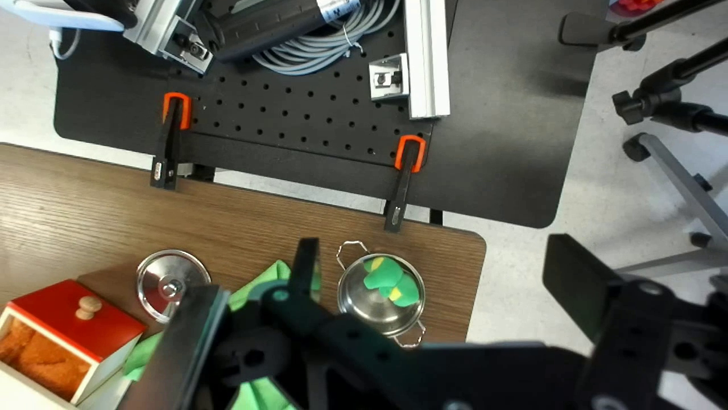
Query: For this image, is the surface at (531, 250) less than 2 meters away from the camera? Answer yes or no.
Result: Yes
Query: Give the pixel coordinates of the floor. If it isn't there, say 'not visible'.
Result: (506, 296)
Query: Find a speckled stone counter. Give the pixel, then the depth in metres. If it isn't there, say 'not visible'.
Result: not visible
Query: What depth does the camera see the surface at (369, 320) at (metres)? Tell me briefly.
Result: Close to 0.492 meters.
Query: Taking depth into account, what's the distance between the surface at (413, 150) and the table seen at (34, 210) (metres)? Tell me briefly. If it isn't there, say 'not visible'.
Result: Estimated: 0.472 meters.
